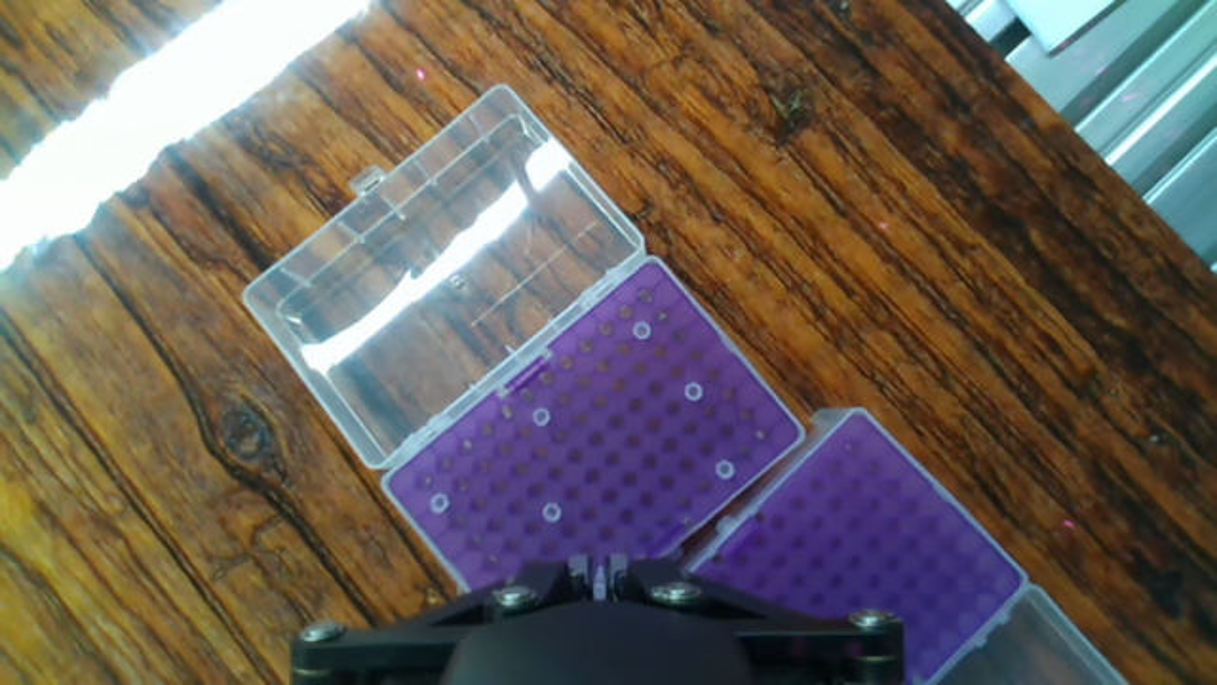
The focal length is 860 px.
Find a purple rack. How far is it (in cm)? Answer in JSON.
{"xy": [618, 440], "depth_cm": 29.1}
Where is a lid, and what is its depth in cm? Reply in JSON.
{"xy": [415, 301], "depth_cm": 33.8}
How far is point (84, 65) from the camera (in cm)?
34.3
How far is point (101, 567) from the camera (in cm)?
33.2
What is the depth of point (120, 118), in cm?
34.2
